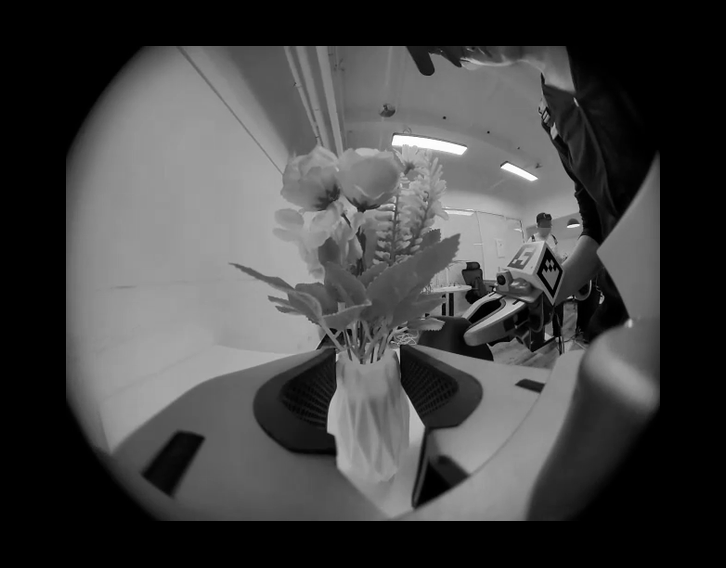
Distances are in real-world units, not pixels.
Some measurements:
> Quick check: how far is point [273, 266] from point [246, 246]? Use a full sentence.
From point [273, 266] to point [246, 246] it is 33.2 centimetres.
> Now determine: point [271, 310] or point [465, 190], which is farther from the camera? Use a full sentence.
Between point [465, 190] and point [271, 310], the one that lies farther from the camera is point [465, 190].
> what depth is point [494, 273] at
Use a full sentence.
The z-distance from the camera to point [494, 273] is 262.5 centimetres.
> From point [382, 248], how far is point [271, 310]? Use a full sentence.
The distance of point [382, 248] from point [271, 310] is about 123.0 centimetres.
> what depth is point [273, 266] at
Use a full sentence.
Seen from the camera, point [273, 266] lies at a depth of 107.8 centimetres.
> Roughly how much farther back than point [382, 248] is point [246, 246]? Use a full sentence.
Point [246, 246] is more remote from the camera than point [382, 248] by 68.5 centimetres.
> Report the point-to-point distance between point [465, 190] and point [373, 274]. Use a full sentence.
Taking depth into account, point [465, 190] and point [373, 274] are 408.0 centimetres apart.
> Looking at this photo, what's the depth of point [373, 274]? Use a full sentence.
The image puts point [373, 274] at a depth of 7.5 centimetres.
